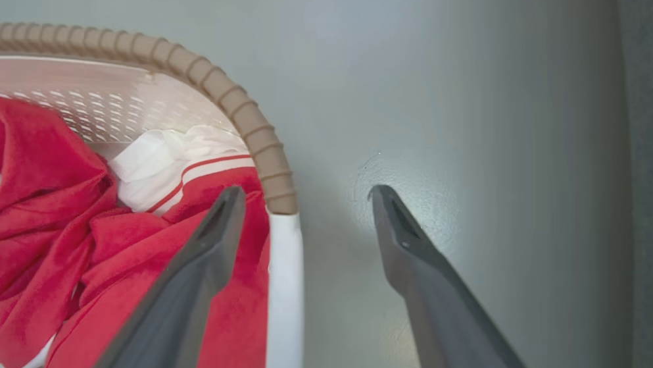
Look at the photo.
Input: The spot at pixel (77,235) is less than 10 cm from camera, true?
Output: no
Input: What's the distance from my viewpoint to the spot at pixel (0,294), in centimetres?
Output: 16.7
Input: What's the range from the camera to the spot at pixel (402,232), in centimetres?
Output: 8.9
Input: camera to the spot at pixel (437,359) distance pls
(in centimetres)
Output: 6.6
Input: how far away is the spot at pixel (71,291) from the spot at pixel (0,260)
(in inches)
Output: 1.6
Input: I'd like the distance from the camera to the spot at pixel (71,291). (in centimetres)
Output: 18.2
